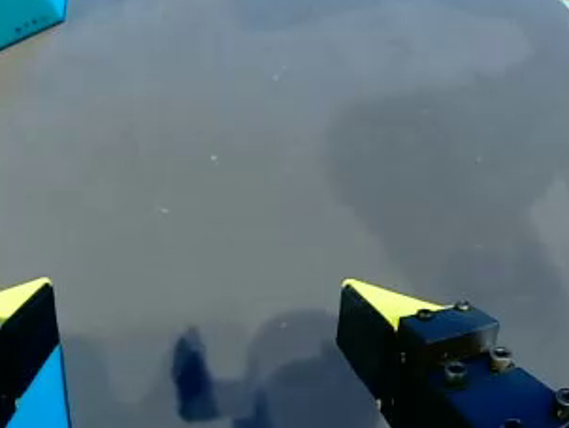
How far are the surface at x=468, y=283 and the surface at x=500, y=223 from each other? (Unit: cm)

6

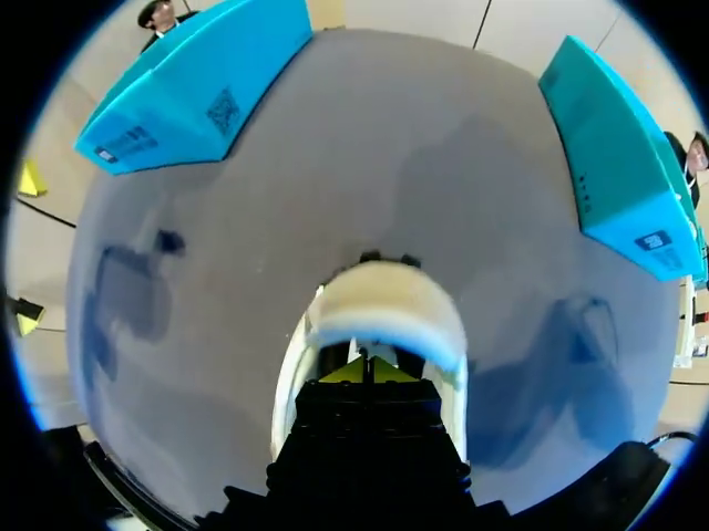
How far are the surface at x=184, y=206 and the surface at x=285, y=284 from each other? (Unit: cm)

16

